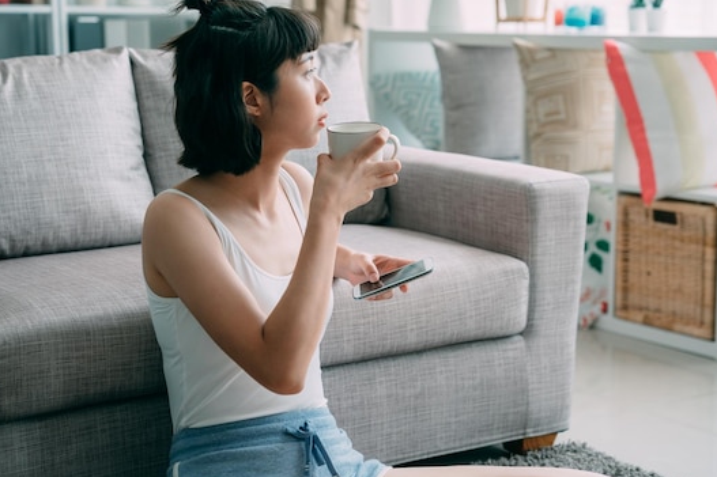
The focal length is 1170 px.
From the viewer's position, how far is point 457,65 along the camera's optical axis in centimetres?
394

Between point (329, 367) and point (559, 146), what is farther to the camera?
point (559, 146)

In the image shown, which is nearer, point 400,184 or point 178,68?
point 178,68

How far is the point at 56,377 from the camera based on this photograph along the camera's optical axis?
6.17 feet

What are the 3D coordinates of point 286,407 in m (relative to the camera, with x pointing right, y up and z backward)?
(-0.10, -0.24, -1.68)

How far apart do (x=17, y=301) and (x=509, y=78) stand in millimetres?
2432

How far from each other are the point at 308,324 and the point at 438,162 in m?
1.25

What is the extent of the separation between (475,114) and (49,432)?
237 centimetres

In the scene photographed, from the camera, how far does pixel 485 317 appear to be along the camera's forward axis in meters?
2.34

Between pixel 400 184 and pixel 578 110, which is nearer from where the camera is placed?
pixel 400 184

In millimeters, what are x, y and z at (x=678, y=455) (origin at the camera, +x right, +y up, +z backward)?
(680, -463, -2505)

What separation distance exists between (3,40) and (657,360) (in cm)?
284

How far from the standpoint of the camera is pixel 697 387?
296 centimetres

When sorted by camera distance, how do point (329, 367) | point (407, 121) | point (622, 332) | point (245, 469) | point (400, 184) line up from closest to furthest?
point (245, 469) → point (329, 367) → point (400, 184) → point (622, 332) → point (407, 121)

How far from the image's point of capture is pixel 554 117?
3.61 metres

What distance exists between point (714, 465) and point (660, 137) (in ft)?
3.68

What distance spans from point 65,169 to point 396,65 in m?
2.24

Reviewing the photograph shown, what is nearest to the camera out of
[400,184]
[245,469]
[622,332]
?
[245,469]

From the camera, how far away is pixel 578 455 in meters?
2.46

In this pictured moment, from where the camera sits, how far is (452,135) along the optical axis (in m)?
4.01

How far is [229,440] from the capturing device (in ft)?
5.37

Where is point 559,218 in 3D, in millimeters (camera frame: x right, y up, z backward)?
(421, 43, -2456)

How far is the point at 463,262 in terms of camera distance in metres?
2.35
